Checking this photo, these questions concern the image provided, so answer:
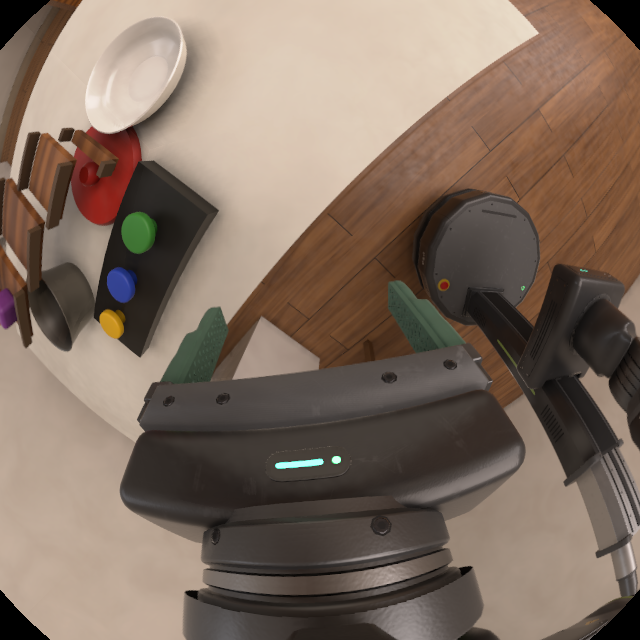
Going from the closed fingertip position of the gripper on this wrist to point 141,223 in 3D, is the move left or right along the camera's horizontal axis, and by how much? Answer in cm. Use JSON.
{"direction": "left", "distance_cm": 21.3}

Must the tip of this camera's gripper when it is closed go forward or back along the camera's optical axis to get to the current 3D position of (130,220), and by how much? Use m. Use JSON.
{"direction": "forward", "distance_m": 0.077}

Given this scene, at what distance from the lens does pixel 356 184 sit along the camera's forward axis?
90.9cm

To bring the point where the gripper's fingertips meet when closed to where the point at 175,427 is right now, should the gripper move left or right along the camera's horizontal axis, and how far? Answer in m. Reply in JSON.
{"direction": "left", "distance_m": 0.033}

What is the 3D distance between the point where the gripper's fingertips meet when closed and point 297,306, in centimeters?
106.9

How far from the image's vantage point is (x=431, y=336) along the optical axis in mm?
105

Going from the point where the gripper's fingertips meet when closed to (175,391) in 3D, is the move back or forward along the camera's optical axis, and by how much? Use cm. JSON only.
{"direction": "back", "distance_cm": 8.9}

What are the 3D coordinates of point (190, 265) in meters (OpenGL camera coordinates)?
(-0.199, 0.084, -0.347)

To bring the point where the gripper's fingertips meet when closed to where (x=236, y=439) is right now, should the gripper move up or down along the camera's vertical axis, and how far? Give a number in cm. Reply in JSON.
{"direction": "down", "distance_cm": 3.9}

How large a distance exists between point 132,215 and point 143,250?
50 millimetres

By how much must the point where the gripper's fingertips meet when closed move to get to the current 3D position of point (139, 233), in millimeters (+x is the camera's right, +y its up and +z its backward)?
(-220, 101, -87)

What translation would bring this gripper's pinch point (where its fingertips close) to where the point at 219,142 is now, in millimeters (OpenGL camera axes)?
(-120, 221, -88)

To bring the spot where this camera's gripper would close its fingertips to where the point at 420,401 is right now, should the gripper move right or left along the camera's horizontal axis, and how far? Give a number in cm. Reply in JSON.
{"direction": "right", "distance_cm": 3.7}

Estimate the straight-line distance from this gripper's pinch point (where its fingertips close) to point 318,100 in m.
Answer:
0.261

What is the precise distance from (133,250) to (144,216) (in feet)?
0.165

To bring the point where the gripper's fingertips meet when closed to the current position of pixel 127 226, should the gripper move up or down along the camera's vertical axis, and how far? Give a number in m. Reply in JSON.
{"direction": "up", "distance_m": 0.113}

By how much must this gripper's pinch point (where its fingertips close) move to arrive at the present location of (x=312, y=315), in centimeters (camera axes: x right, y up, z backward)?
(-2.8, 1.3, -108.5)

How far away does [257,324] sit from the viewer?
1.201 m

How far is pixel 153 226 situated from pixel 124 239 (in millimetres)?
51

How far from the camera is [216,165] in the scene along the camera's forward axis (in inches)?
10.58
